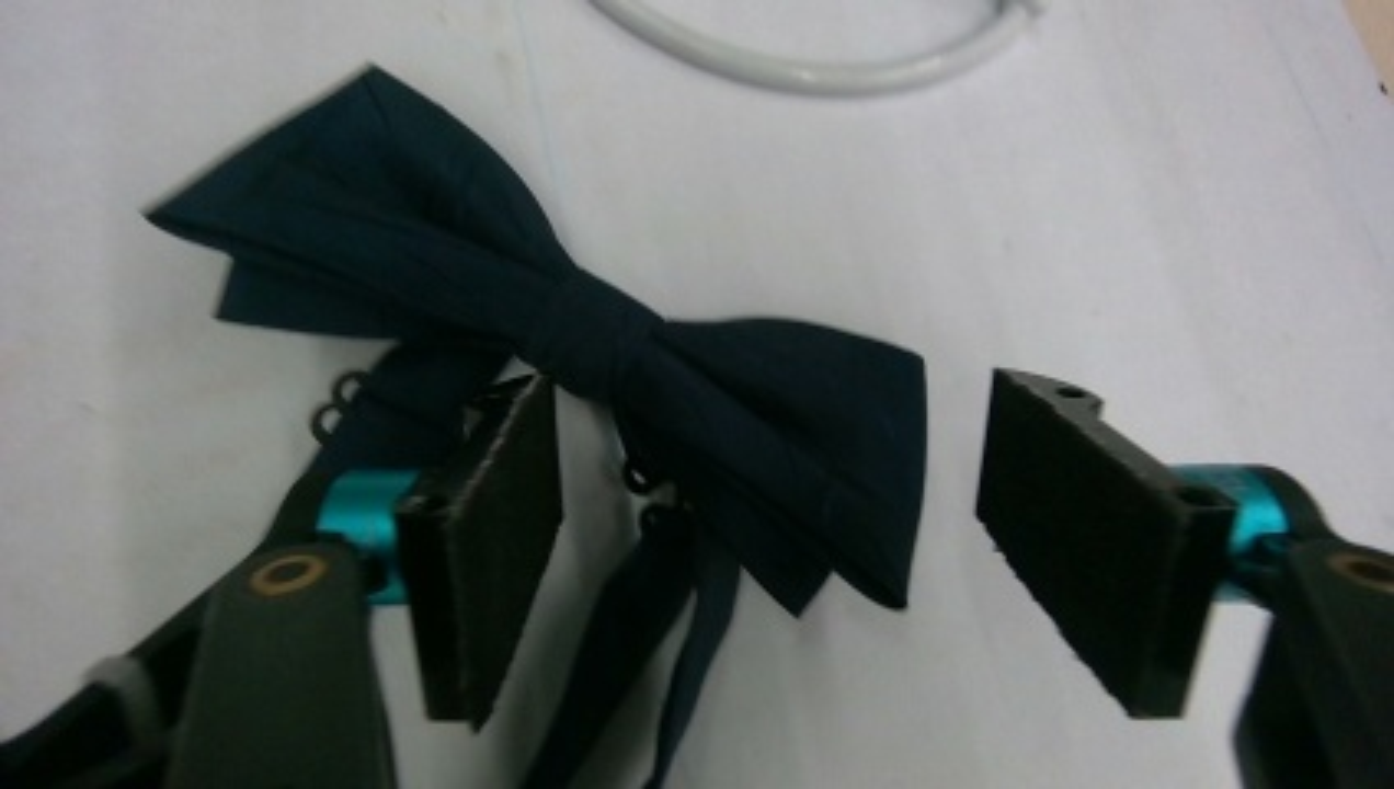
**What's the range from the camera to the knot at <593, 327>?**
~112 mm

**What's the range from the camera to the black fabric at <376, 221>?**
~108 mm

